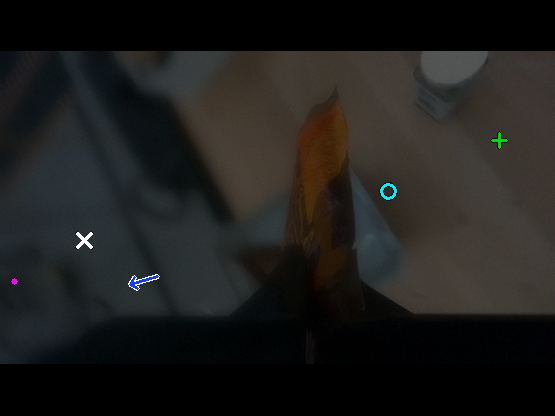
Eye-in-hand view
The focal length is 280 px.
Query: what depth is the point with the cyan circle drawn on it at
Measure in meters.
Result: 0.33 meters
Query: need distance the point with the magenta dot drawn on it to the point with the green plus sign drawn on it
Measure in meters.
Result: 3.15 meters
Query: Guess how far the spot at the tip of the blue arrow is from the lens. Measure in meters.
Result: 1.72 meters
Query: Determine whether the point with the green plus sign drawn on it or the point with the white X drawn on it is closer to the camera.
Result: the point with the green plus sign drawn on it
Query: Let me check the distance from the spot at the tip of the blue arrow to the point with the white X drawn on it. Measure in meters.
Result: 0.51 meters
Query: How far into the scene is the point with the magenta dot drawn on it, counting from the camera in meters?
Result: 2.25 meters
